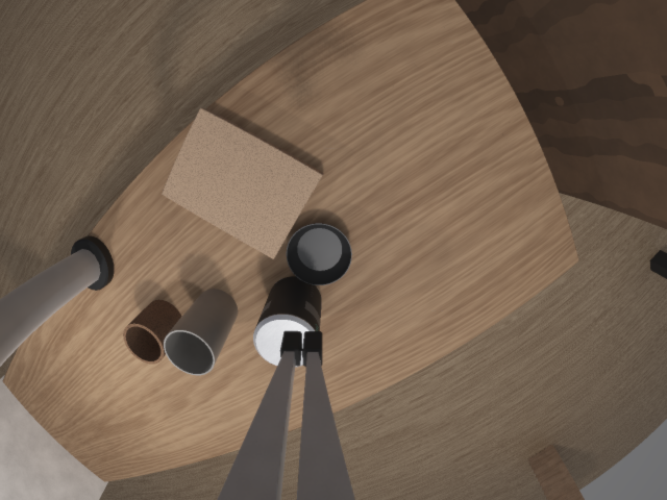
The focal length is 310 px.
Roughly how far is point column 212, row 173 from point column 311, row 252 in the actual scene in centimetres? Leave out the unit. 16
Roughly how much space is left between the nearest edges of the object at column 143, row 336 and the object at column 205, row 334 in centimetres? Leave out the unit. 3
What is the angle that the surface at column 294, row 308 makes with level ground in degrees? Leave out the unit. 90
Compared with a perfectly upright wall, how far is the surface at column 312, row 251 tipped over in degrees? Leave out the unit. 90
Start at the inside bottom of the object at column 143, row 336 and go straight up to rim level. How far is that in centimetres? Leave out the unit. 7
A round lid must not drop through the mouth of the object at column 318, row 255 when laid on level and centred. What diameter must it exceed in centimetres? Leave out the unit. 8
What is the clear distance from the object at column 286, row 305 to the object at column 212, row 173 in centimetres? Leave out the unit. 4
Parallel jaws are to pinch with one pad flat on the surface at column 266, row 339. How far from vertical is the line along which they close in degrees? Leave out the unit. 0
